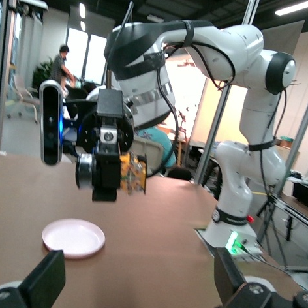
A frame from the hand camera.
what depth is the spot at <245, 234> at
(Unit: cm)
91.3 cm.
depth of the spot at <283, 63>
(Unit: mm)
661 mm.
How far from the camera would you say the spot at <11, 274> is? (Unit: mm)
620 mm.
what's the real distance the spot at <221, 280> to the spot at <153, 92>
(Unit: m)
0.399 m.
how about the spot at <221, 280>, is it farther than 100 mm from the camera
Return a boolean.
True
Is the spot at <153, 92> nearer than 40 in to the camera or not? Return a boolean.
True
